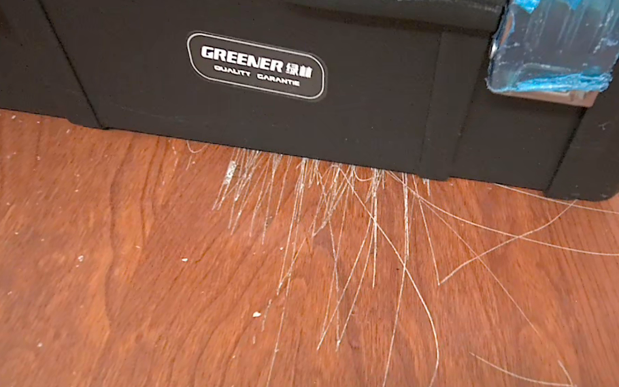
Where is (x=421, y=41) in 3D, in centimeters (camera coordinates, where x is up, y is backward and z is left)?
(5.6, -18.2, -4.5)

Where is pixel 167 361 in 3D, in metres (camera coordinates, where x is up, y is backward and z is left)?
(-0.060, -0.184, 0.051)

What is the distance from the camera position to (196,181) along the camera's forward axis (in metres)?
0.242

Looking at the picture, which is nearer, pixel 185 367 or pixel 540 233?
pixel 185 367

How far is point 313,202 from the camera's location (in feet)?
0.751

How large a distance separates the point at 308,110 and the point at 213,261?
78 millimetres

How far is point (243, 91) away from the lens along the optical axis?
0.228 metres

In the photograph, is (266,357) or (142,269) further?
(142,269)

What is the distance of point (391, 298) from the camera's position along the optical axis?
0.193 meters

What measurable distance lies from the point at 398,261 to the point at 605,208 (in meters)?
0.120

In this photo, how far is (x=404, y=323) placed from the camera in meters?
0.185

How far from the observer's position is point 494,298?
189mm

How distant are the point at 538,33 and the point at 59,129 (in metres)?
0.239

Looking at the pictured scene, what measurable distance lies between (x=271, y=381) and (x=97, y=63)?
0.157 metres

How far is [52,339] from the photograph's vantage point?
195mm

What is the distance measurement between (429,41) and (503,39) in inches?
1.15

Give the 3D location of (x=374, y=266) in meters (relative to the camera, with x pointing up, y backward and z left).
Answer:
(-0.031, -0.203, -0.030)

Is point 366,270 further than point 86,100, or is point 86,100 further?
point 86,100

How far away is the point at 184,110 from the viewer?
0.248 metres

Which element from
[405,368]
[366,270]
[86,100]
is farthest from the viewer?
[86,100]

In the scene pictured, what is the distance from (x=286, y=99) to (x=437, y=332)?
0.120 meters

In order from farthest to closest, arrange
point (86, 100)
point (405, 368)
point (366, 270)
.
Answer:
point (86, 100)
point (366, 270)
point (405, 368)

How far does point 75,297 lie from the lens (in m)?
0.206
